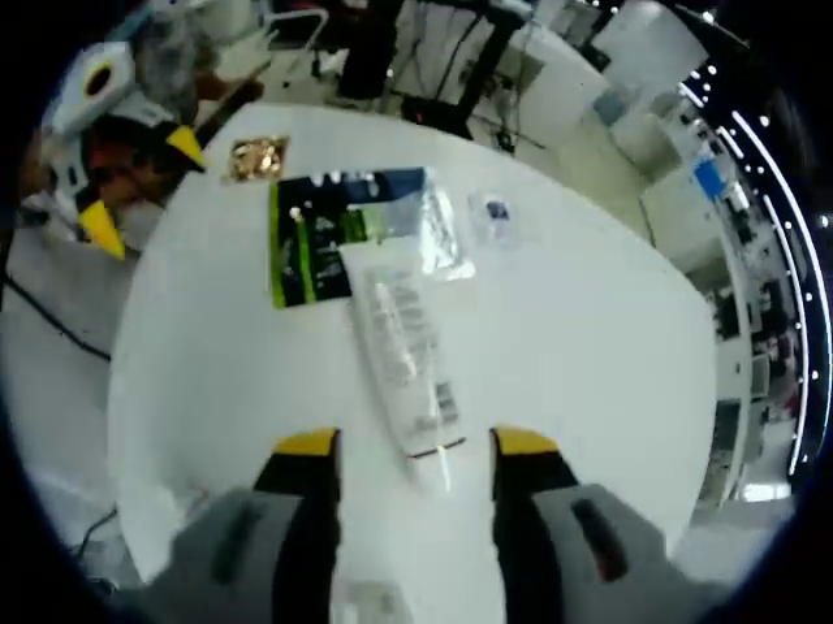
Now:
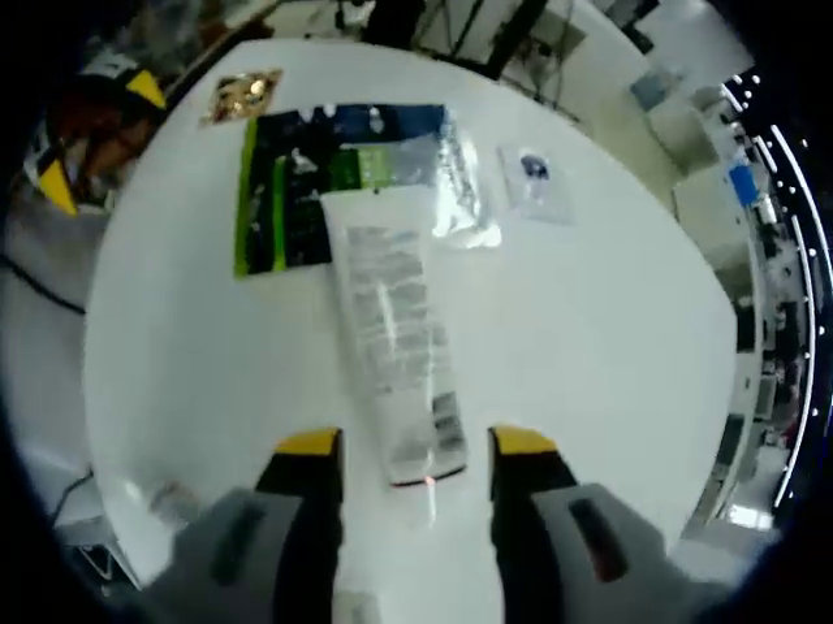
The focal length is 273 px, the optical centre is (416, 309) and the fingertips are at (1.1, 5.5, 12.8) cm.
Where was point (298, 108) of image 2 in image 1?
[310, 175]
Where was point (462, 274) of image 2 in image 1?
[447, 300]
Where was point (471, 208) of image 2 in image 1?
[449, 249]
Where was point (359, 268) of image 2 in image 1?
[374, 300]
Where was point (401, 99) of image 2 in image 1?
[389, 164]
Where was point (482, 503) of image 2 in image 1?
[484, 503]
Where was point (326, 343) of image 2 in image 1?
[349, 359]
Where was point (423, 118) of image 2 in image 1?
[408, 181]
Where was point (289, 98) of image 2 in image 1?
[300, 164]
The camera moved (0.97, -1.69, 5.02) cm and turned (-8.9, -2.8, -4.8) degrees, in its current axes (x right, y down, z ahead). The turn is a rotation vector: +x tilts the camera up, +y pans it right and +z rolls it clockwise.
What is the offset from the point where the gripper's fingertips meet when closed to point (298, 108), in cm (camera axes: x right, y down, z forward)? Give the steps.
In image 1: (310, 175)
Lens distortion: too large to triangulate
Estimated depth ≈ 14.0 cm
Right of the camera ≈ -8.4 cm
Down from the camera ≈ -14.3 cm
Offset = (right, down, depth) − fingertips = (-8.4, -14.3, 14.0) − (1.1, 5.5, 12.8) = (-9.5, -19.8, 1.2) cm
Between the fingers? no
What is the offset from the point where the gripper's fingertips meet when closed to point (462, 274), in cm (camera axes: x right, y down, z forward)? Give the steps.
In image 1: (447, 300)
Lens distortion: small
Corrected for the turn = (447, 300) rotated by (8.9, 2.8, 4.8) degrees = (464, 260)
Shift in y = 260 − 274 = -14 px
Pixels from centre = 260 − 309 = -49 px
Depth = (focal length × move down − pixels from centre × move ahead) / shift = (273 × (-1.69) − (-49) × 5.02) / (-14) = (-461.37 − (-245.98)) / (-14) = -215.39 / (-14) = 15.4 cm
Right of the camera = (x − centre x) × depth / focal length = (462 − 416) × 15.4 / 273 = 2.6 cm
Down from the camera = (y − centre y) × depth / focal length = (274 − 309) × 15.4 / 273 = -2.0 cm
Offset = (right, down, depth) − fingertips = (2.6, -2.0, 15.4) − (1.1, 5.5, 12.8) = (1.5, -7.5, 2.6) cm
Between the fingers? no
